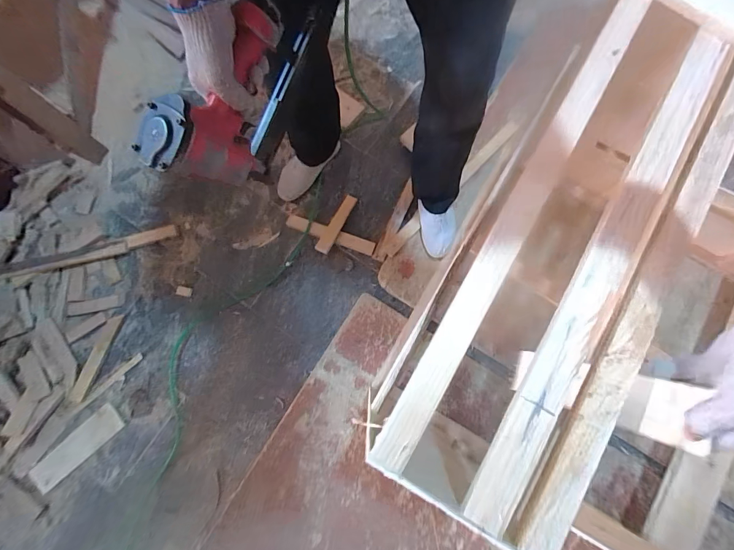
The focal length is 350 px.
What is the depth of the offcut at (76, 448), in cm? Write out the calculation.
Opposite edges: (34, 484), (118, 412)
True size ≈ 30.1 cm
Apparent size = √((118 - 34)² + (484 - 412)²) = 111 px
Distance from the camera = focal length · true size / apparent size = 350 · 30.1 / 111 = 94.9 cm
